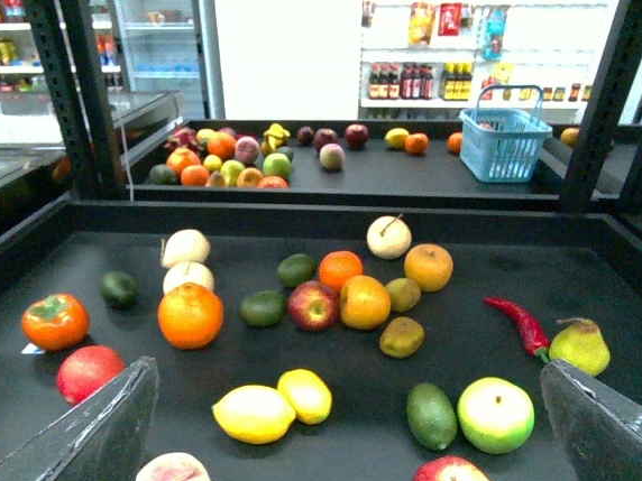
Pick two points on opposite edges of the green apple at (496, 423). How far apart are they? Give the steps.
Actual size ≈ 8.9 cm
Edges: (496, 377), (496, 454)
Size in the image = 454 − 377 = 77 px
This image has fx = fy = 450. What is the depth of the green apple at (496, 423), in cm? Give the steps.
Distance from the camera = focal length × actual size / size in the image = 450 × 8.9 / 77 = 52.0 cm
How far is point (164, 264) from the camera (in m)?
0.855
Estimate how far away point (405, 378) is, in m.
0.633
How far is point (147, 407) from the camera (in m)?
0.094
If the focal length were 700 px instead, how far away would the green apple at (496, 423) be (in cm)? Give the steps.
Distance from the camera = focal length × actual size / size in the image = 700 × 8.9 / 77 = 80.9 cm
